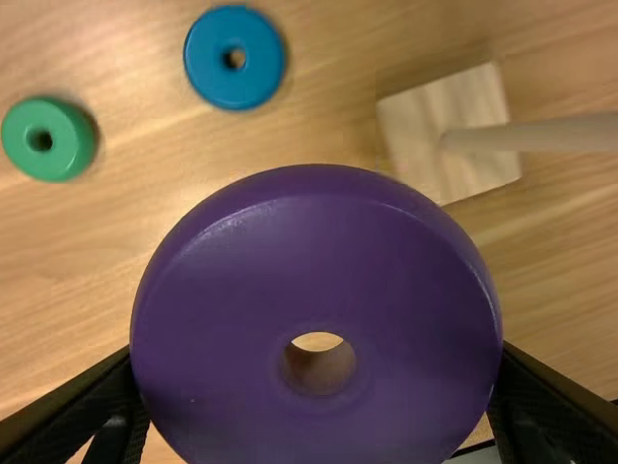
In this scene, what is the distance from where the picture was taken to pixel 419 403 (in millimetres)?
79

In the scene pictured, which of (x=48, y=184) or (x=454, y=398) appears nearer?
(x=454, y=398)

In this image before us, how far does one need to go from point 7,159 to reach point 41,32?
0.304ft

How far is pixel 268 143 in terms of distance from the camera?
0.290 m

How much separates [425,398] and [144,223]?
27.0 cm

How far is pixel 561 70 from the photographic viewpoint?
28.2cm

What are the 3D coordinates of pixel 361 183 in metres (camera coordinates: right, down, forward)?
(0.009, -0.009, 0.069)

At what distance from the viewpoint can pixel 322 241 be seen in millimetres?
67

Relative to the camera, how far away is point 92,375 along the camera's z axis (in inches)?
2.84

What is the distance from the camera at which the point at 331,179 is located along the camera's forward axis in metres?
0.069

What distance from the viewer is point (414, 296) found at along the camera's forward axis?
71 millimetres

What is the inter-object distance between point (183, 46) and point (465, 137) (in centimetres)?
19.9

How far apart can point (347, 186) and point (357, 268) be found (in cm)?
1.4

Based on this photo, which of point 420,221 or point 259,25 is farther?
point 259,25

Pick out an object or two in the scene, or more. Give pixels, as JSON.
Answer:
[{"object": "dark blue ring", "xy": [234, 57]}, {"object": "purple ring", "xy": [229, 293]}]

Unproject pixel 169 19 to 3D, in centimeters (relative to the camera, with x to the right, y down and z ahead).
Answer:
(-9.5, -14.5, 27.0)

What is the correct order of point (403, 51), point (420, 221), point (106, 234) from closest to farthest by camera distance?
point (420, 221) < point (403, 51) < point (106, 234)

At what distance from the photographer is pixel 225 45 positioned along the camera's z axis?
0.258 m
